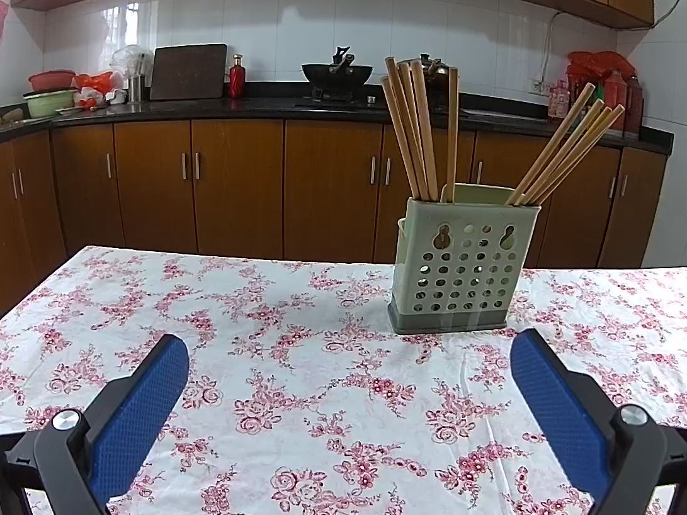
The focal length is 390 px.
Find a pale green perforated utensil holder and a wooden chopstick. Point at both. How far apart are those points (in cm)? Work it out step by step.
Pale green perforated utensil holder: pixel (461, 254), depth ≈ 35.5 cm
Wooden chopstick: pixel (597, 109), depth ≈ 27.6 cm
Difference across the image ≈ 16.7 cm
Depth difference = 35.5 - 27.6 = 7.9 cm
Distance = sqrt(difference across the image^2 + depth difference^2) = sqrt(16.7^2 + 7.9^2) = 18.5 cm
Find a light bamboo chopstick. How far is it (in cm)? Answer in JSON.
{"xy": [388, 89], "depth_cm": 26.9}
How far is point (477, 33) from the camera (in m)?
1.85
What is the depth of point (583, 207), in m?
1.60
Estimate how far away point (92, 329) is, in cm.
32.5
